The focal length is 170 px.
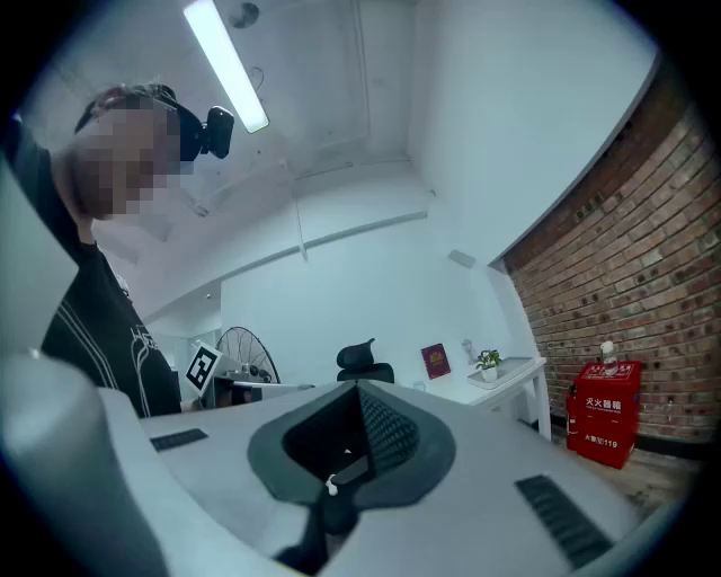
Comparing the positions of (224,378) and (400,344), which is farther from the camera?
(400,344)

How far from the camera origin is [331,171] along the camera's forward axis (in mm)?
1719

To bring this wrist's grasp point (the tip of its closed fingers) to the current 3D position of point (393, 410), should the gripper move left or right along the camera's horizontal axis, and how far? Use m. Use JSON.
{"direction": "right", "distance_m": 0.022}

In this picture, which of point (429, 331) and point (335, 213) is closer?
point (429, 331)

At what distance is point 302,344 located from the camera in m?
1.228

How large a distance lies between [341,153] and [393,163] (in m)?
0.611

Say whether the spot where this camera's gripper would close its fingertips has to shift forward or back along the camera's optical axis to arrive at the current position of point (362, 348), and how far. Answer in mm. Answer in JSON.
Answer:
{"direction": "forward", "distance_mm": 833}

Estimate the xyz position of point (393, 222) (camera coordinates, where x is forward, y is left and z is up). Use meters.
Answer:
(1.496, -0.296, 0.628)

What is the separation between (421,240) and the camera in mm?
1426

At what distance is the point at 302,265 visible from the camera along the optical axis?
1433 mm

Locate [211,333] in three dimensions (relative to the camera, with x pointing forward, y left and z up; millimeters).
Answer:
(1372, 1524, -430)

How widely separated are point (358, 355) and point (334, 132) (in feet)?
6.864

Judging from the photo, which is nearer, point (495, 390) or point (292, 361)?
point (495, 390)

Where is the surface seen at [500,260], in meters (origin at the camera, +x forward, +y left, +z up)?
(1.124, -1.103, 0.236)

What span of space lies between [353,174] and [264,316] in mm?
1717

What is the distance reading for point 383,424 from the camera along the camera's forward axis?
7.7 cm

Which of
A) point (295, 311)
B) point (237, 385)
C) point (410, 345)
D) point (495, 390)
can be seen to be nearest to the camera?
point (237, 385)

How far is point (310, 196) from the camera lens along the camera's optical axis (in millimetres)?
1626

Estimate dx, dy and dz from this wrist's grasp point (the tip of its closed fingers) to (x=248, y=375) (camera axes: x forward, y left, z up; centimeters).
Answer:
(10.3, 16.0, -7.3)

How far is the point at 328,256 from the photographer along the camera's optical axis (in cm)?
144.0

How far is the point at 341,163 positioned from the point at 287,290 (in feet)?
5.153

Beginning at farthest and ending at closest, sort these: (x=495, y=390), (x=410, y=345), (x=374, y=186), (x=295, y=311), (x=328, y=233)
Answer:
(x=374, y=186) → (x=328, y=233) → (x=295, y=311) → (x=410, y=345) → (x=495, y=390)

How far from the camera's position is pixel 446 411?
0.216 feet

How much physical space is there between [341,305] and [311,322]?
0.887 ft

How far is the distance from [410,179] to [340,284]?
4.471ft

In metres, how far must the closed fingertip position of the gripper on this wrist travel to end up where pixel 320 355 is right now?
1.205

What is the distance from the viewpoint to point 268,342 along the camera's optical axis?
1247 millimetres
